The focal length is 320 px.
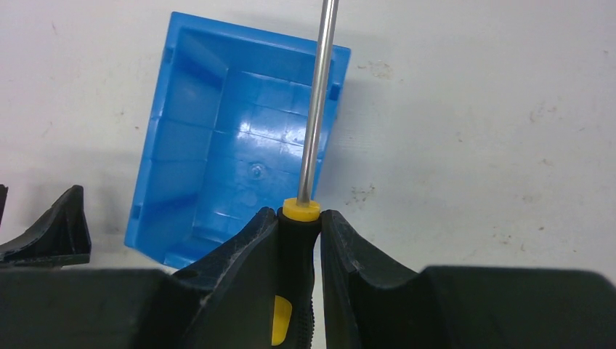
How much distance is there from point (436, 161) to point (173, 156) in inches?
10.80

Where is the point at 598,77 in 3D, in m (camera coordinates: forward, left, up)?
(0.329, -0.310, 0.102)

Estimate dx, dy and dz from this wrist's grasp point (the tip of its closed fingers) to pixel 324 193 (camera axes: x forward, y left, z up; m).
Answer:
(0.215, -0.025, -0.004)

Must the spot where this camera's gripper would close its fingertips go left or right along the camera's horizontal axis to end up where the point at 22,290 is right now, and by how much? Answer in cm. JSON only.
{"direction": "left", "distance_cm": 2.6}

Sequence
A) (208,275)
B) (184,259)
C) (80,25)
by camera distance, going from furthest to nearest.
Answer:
(80,25), (184,259), (208,275)

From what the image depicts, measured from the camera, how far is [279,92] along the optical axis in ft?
1.18

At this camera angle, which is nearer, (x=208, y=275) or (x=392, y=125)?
(x=208, y=275)

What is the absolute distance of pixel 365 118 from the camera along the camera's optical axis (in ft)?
1.17

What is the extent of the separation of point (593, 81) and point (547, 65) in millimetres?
50

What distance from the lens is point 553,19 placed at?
330 mm

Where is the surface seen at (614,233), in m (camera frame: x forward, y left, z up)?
(0.338, -0.334, -0.064)

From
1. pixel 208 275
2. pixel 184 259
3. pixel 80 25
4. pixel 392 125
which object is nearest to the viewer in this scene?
pixel 208 275

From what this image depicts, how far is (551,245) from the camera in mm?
344

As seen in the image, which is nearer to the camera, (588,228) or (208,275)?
(208,275)

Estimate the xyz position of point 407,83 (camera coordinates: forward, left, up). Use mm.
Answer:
(348, -113, 101)

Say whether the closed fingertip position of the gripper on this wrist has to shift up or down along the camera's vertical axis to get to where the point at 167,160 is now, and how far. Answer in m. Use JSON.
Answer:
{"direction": "up", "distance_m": 0.031}

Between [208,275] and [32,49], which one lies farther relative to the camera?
[32,49]

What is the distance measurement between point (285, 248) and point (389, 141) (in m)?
0.25

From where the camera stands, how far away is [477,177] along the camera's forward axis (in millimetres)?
347

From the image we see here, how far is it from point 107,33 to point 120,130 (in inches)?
4.65

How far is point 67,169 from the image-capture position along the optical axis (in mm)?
393

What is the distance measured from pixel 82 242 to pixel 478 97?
0.46 meters

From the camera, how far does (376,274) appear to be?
2.85 inches

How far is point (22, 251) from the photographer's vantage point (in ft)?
0.87

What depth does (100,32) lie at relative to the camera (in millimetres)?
378

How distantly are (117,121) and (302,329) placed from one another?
1.174ft

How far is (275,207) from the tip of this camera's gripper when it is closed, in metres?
0.22
